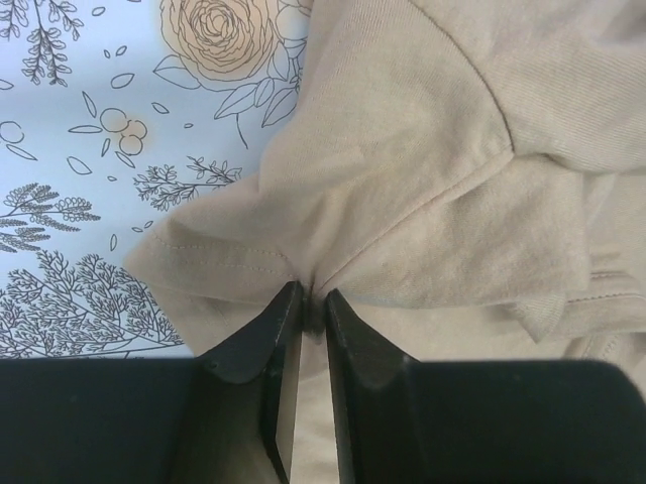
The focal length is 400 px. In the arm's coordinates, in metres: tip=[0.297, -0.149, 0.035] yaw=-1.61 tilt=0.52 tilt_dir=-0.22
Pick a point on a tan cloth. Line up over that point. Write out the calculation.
Tan cloth: pixel (458, 158)
Where the gripper would land: (310, 288)
Offset right in the picture ≈ 0.043 m
Offset up in the picture ≈ 0.052 m
Picture right, in the arm's axes = (cos(yaw), sin(yaw)) = (cos(-1.61), sin(-1.61)) = (-0.039, -0.999)
Picture up, in the arm's axes = (-sin(yaw), cos(yaw)) = (0.999, -0.039)
Move = offset right * picture right + offset up * picture up = 0.043 * (-0.039, -0.999) + 0.052 * (0.999, -0.039) = (0.050, -0.045) m
Target = tip + move = (0.297, -0.149) + (0.050, -0.045) = (0.347, -0.194) m
Length of the move = sqrt(0.050^2 + (-0.045)^2) = 0.067 m
Lined up before the move (within 0.02 m)? 0.067 >= 0.02, so no
